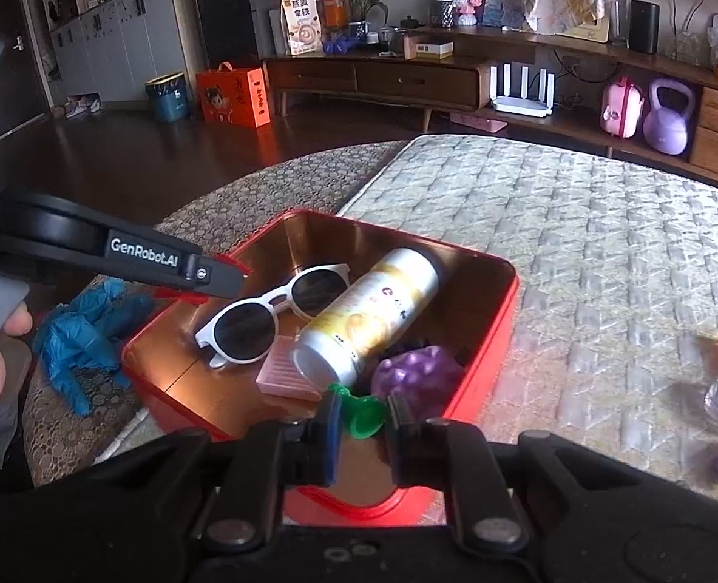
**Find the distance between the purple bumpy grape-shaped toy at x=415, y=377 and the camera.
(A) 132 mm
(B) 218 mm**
B

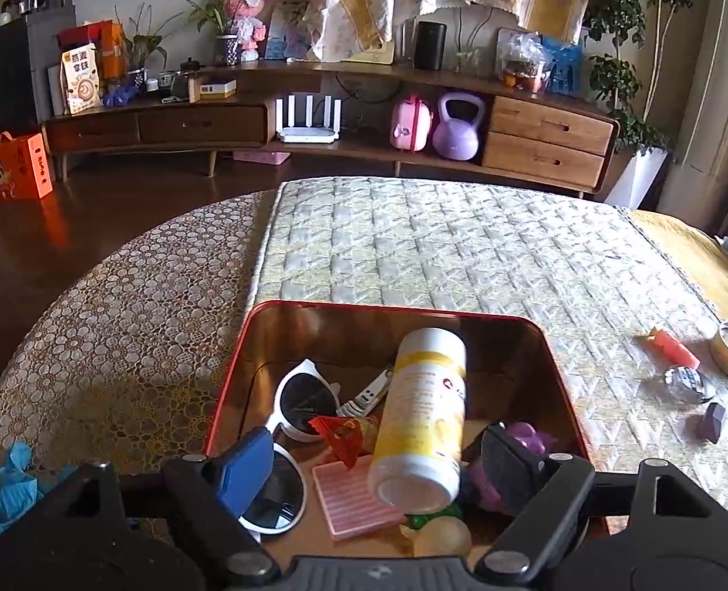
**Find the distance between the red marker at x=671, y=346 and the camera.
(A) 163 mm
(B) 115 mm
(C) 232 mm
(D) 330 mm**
D

